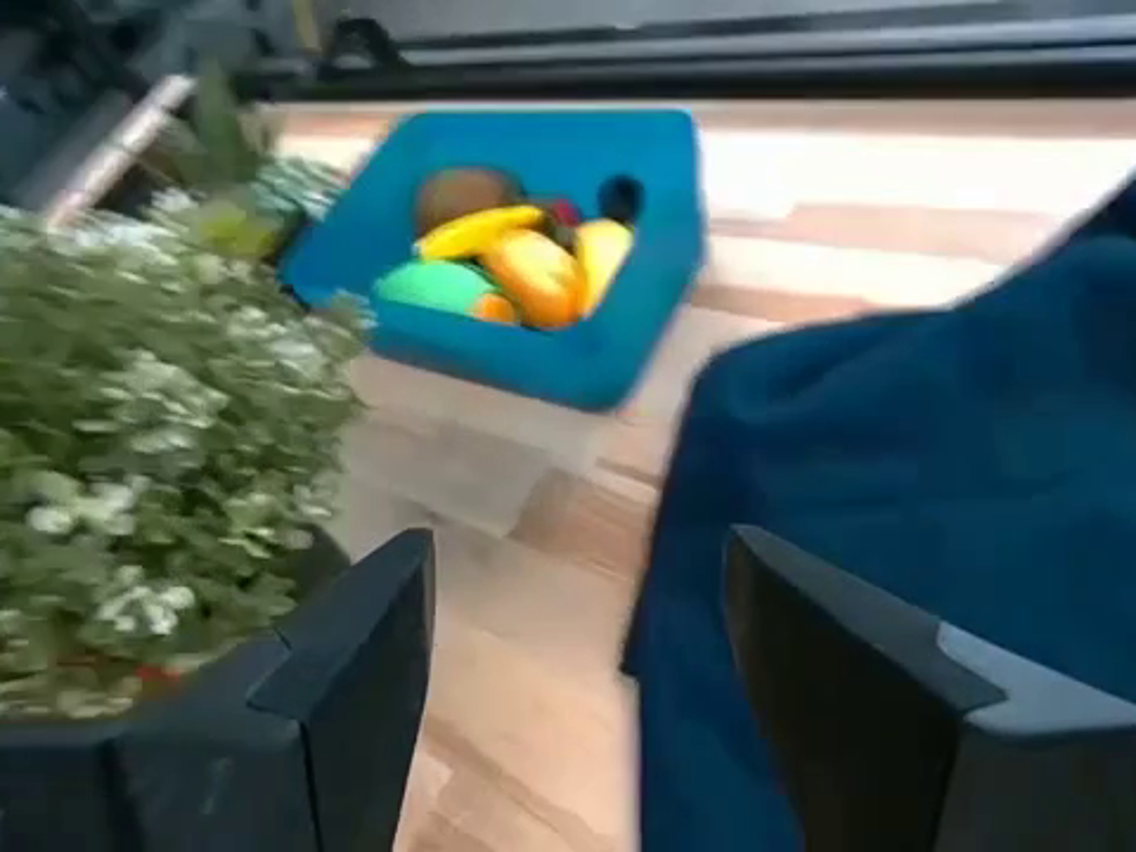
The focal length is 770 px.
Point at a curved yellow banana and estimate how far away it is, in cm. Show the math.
Position in the image: (457, 240)
Edges: (420, 255), (537, 208)
Size in pixels = sqrt((537 - 420)^2 + (255 - 208)^2) = 126 px
Actual size: about 6.4 cm
Depth = focal length * actual size / size in pixels = 770 * 6.4 / 126 = 39.1 cm
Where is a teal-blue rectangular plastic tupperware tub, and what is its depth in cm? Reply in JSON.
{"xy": [566, 150], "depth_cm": 37.8}
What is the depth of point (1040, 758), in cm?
5.0
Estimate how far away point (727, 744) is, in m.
0.247
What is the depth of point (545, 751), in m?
0.273
